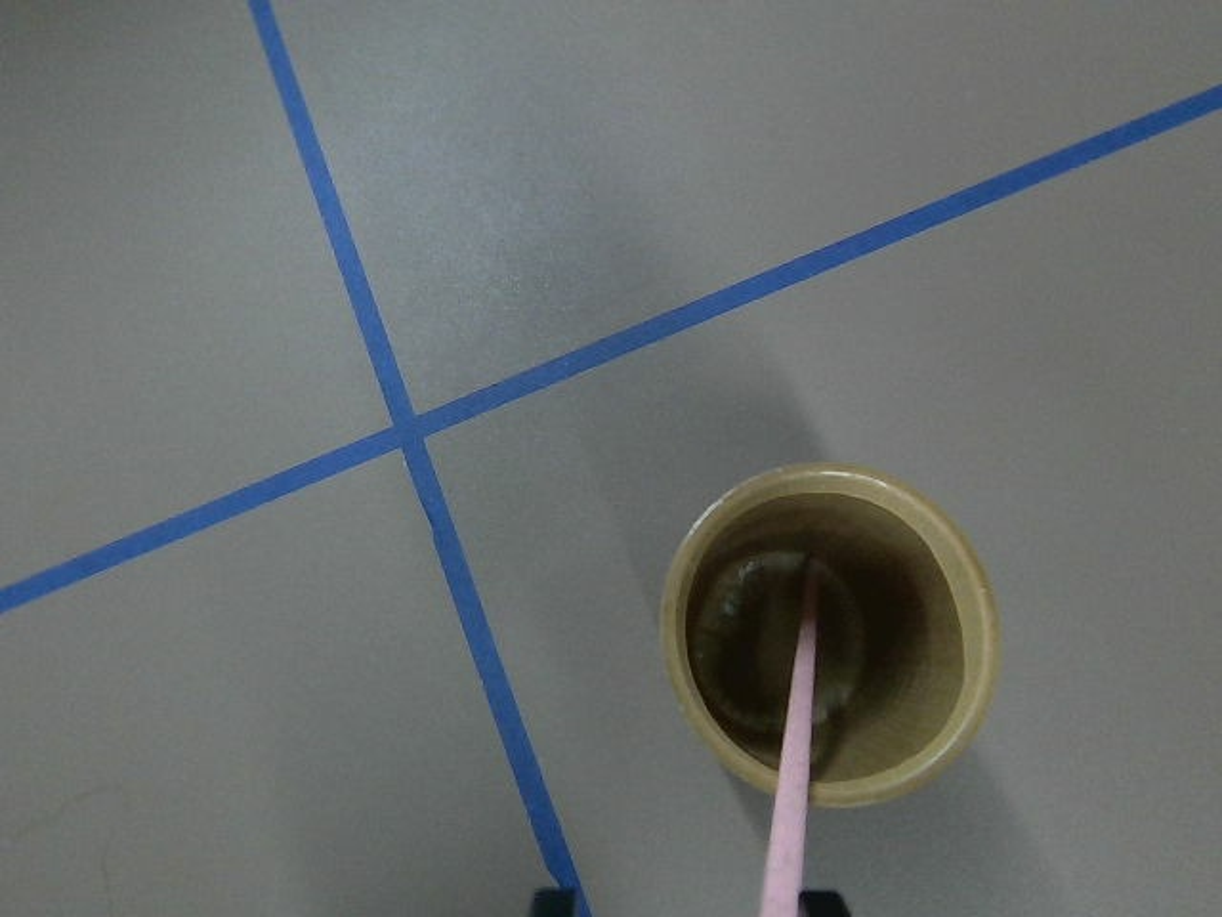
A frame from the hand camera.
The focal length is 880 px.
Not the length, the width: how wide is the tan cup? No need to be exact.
8 centimeters

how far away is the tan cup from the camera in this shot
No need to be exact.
33 centimeters

